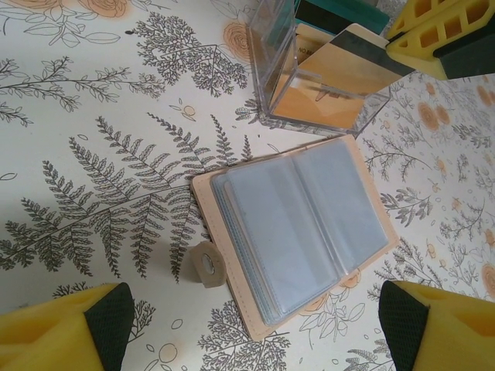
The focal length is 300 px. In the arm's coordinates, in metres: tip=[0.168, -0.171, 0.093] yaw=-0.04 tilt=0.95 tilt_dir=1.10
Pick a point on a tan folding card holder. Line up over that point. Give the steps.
Tan folding card holder: pixel (258, 328)
Going straight down, the gripper lands at: (176, 301)
Gap right in the picture ≈ 0.051 m
Gap up in the picture ≈ -0.015 m
Picture right, in the arm's axes = (cos(yaw), sin(yaw)) = (cos(-0.04), sin(-0.04)) = (0.999, -0.040)
Picture up, in the arm's axes = (-sin(yaw), cos(yaw)) = (0.040, 0.999)
Move = gap right * picture right + gap up * picture up = 0.051 * (0.999, -0.040) + (-0.015) * (0.040, 0.999) = (0.050, -0.017) m
New position = tip + move = (0.168, -0.171) + (0.050, -0.017) = (0.218, -0.188) m
Length of the move = sqrt(0.050^2 + (-0.017)^2) = 0.053 m
Lined up before the move (within 0.02 m)? 0.053 >= 0.02, so no
